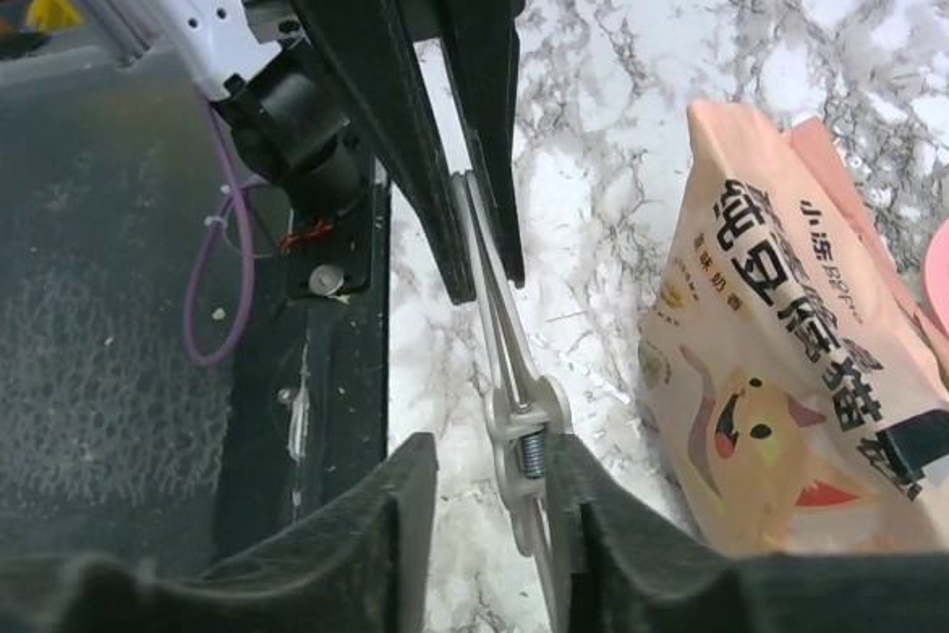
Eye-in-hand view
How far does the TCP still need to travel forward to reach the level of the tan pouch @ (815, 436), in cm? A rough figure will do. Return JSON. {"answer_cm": 7}
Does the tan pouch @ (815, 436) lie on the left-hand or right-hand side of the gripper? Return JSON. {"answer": "right"}
